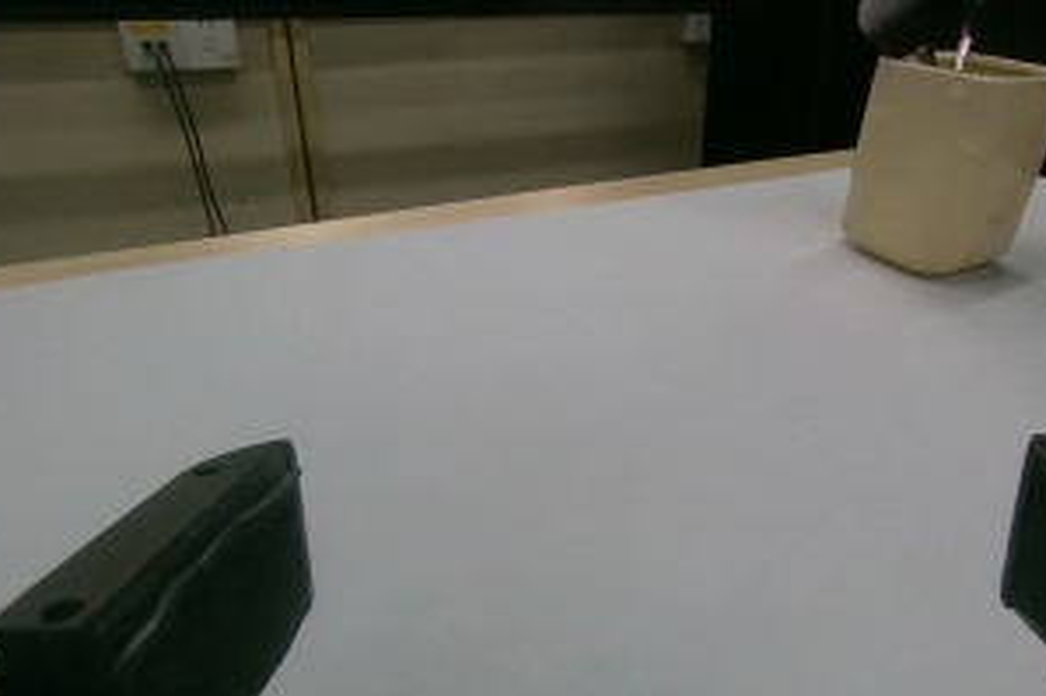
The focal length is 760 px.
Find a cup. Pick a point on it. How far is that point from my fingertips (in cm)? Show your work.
Where the fingertips would meet: at (646, 470), depth ~ 11.4 cm
Cup: at (960, 124), depth ~ 38.9 cm
Ahead = object depth - fingertip depth = 38.9 - 11.4 = 27.5 cm
Right of the fingertips ~ 18.6 cm
Down from the fingertips ~ -16.0 cm
Straight-line distance = sqrt(ahead**2 + right**2 + down**2) = sqrt(27.5**2 + 18.6**2 + (-16.0)**2) = 36.9 cm
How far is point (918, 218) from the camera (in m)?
0.422
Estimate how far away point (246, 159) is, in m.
1.390
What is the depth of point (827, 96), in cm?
126.5
